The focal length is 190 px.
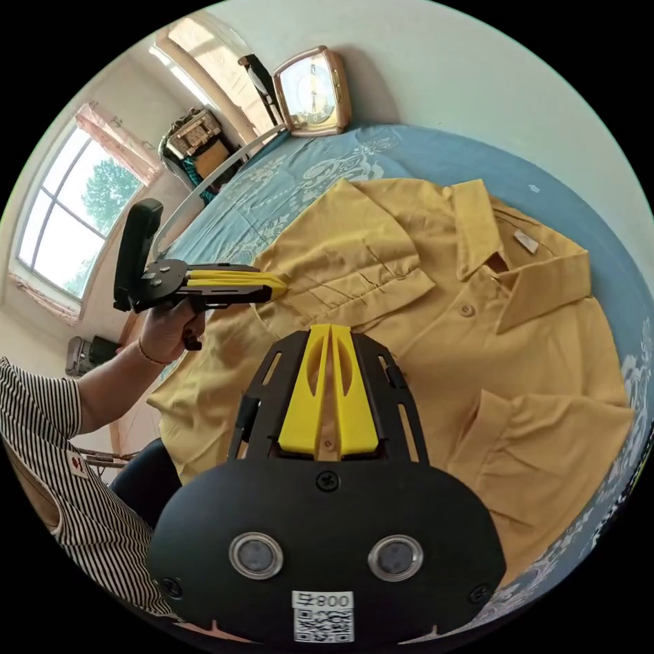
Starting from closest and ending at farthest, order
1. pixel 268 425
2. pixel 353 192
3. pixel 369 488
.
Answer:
pixel 369 488
pixel 268 425
pixel 353 192

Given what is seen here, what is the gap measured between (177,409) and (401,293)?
48.6 cm

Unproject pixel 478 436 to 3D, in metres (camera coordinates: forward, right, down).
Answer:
(0.154, 0.168, 0.119)

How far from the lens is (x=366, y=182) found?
0.35 metres

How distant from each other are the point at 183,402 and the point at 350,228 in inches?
18.75

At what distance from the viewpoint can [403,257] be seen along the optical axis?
259mm

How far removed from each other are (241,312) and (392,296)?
0.28 meters

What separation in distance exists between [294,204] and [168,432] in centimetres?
64.8

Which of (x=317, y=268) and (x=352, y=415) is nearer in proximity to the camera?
(x=352, y=415)

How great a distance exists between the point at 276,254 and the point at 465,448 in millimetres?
432

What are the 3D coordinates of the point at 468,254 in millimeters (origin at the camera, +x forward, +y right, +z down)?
(225, 203, -106)

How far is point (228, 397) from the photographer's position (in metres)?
0.29

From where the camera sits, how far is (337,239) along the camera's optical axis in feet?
1.03

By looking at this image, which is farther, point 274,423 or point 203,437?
point 203,437

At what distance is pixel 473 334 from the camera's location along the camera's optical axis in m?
0.19

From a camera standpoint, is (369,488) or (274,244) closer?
(369,488)

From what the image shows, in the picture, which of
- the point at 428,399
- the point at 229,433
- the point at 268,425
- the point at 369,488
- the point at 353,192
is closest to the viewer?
the point at 369,488

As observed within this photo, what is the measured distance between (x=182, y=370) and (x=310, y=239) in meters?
0.41

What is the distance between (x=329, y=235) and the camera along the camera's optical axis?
1.083 feet

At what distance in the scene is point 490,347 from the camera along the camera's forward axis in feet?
0.58

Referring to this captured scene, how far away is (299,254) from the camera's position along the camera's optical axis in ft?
1.12

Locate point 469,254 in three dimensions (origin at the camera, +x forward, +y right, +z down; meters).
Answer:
(0.223, 0.204, -0.104)

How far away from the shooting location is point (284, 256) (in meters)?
0.36
